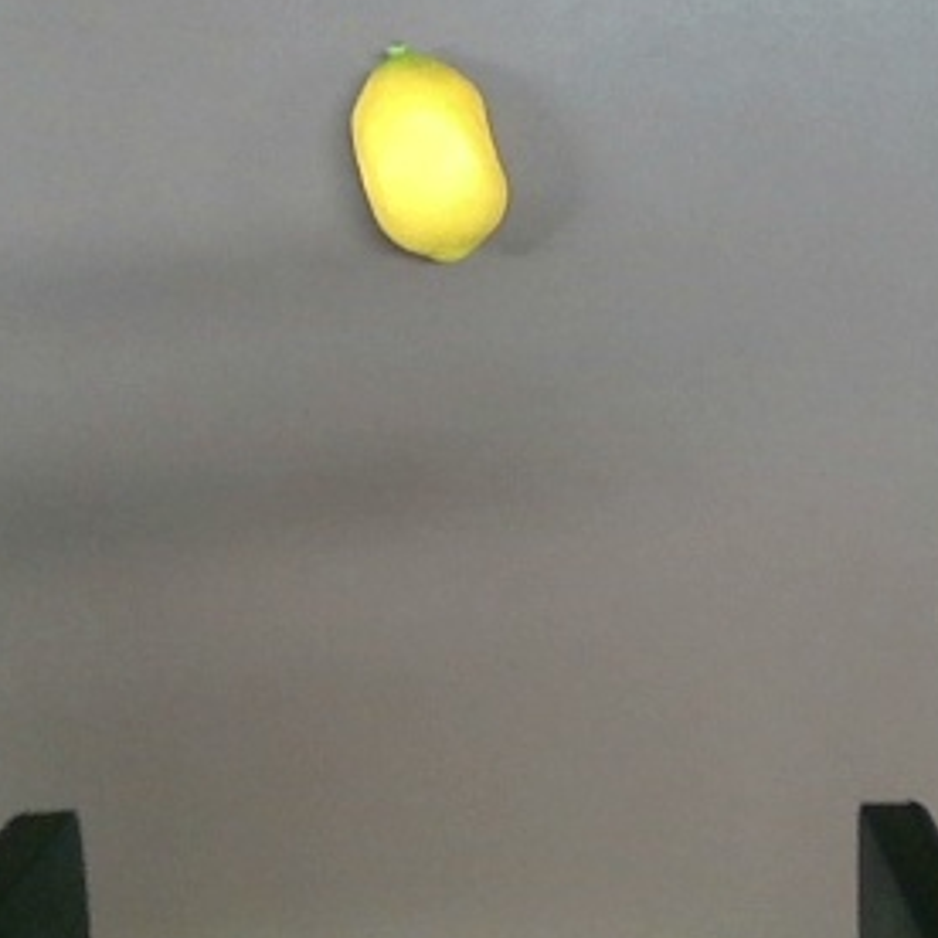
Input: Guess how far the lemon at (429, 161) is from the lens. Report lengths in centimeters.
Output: ~52.6 centimeters.
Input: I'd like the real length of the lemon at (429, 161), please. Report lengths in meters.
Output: ~0.089 meters.
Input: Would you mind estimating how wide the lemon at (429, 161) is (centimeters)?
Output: ~5.4 centimeters.
